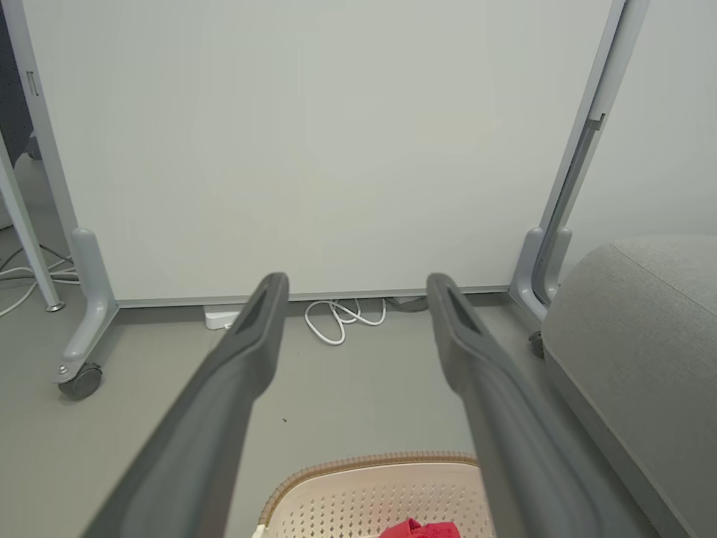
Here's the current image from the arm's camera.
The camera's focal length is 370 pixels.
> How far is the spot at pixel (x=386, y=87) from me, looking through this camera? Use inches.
approximately 24.9in
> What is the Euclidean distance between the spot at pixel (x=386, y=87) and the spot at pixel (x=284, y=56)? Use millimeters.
approximately 178mm
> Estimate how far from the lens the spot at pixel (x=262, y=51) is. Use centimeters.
approximately 57.5cm
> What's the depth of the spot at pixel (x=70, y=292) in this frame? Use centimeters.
approximately 90.3cm
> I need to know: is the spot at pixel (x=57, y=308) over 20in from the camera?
yep
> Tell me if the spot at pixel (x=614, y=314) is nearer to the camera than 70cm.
yep
